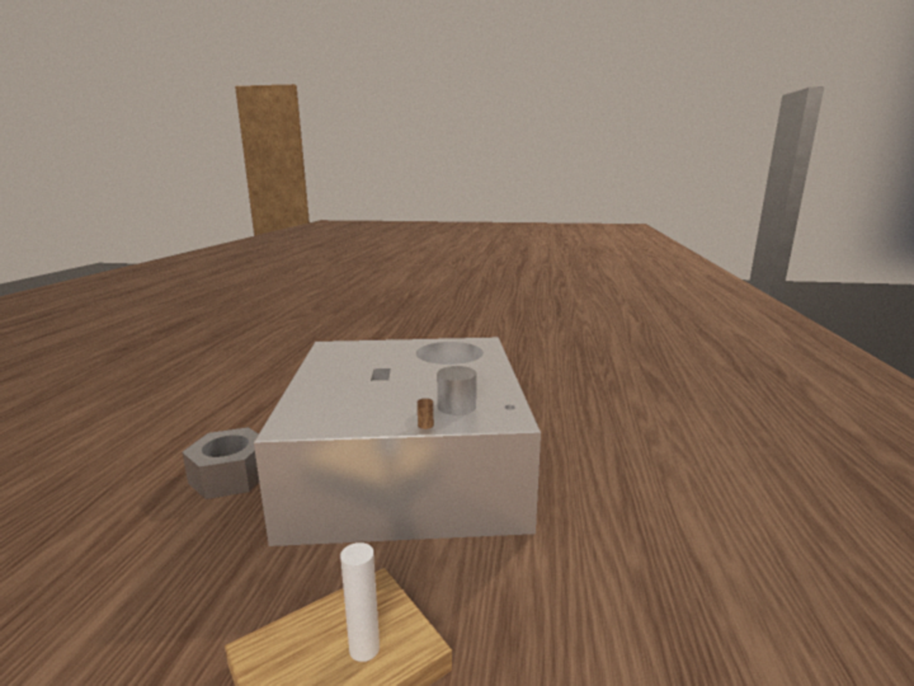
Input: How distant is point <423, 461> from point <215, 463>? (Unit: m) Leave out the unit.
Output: 0.121
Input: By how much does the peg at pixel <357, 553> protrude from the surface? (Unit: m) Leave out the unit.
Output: 0.040
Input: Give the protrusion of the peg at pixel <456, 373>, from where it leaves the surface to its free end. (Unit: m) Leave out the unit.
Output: 0.018
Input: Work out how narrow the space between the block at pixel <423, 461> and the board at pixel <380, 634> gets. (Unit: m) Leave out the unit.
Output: 0.028
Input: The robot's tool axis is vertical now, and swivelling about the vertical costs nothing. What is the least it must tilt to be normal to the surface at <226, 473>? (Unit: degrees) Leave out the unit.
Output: 90
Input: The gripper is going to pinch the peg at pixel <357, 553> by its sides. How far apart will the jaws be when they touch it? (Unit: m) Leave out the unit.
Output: 0.010
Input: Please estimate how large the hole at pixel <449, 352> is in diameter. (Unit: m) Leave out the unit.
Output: 0.044
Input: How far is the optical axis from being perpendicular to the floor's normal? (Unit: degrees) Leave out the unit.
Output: 19
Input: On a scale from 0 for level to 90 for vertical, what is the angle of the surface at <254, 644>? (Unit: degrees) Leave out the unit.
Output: 0
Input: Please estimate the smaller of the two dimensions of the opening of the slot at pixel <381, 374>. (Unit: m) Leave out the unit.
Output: 0.010
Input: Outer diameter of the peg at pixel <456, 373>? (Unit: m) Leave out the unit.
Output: 0.019
